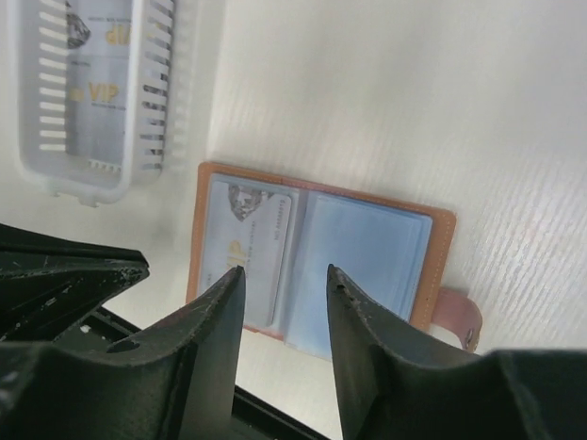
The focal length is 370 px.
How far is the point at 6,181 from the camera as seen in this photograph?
32.2 cm

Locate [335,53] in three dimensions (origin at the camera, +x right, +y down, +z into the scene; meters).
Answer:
(0.024, -0.093, 0.207)

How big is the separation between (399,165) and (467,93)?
0.159ft

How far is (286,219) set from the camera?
222 mm

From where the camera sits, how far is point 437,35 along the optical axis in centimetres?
18.7

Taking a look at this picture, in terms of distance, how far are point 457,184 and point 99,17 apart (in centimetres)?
26.0

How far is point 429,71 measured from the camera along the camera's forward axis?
0.19 m

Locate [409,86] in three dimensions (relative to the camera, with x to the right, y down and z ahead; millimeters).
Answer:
(61, -71, 195)

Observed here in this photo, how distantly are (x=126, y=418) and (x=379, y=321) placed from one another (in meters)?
0.06

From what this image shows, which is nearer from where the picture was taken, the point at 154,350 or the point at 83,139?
the point at 154,350

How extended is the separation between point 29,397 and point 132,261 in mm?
192

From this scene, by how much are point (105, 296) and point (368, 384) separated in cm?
18.5

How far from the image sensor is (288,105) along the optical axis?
220 mm

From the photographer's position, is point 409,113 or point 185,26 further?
point 185,26

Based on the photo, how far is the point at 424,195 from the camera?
199 millimetres

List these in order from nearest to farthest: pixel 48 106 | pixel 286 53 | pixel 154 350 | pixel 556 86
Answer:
1. pixel 154 350
2. pixel 556 86
3. pixel 286 53
4. pixel 48 106

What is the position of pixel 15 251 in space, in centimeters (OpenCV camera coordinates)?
(-13.3, 1.5, 17.5)

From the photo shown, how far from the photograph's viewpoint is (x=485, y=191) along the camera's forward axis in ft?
0.62

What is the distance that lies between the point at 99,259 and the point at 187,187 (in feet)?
0.26

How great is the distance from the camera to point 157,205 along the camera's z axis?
26.4cm

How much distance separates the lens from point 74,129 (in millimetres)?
272

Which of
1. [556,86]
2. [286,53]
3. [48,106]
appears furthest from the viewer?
[48,106]
